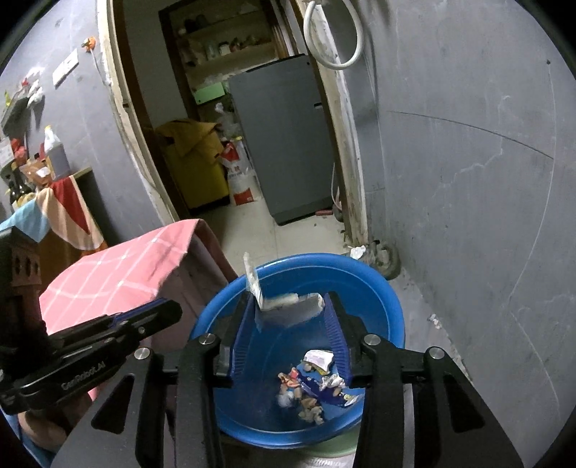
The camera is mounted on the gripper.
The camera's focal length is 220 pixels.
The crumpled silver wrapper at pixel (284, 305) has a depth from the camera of 11.6cm.
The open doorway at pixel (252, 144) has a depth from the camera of 97.6cm.
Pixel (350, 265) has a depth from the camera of 29.3cm.
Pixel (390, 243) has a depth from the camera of 84.7cm.
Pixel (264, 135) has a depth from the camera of 96.3cm.
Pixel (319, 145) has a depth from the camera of 102.8cm.
